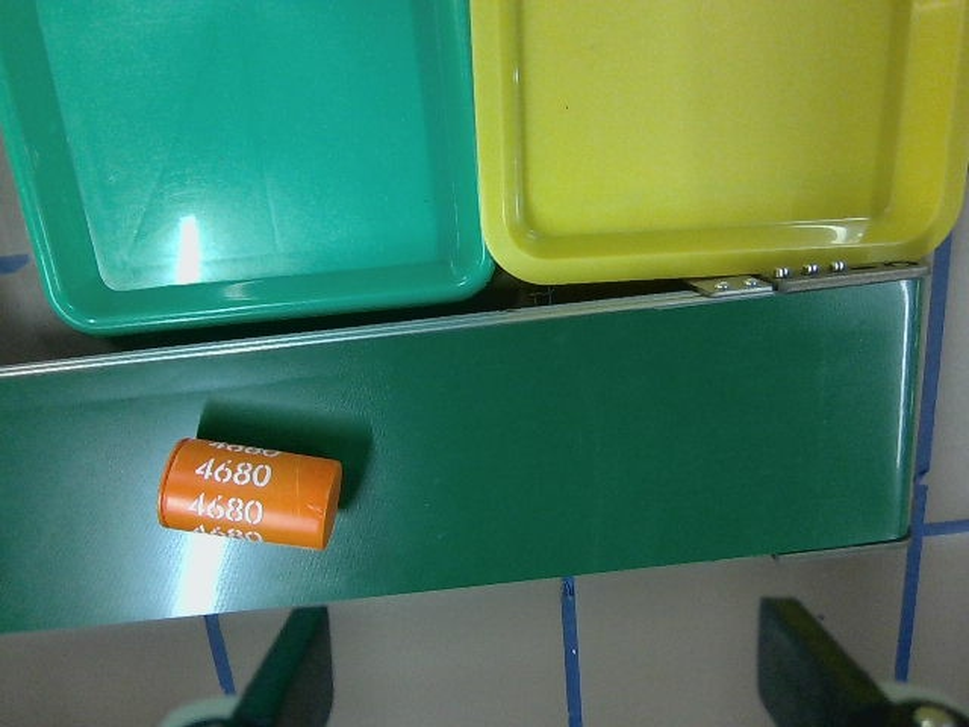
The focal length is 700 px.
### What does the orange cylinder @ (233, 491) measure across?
roughly 4.5 centimetres

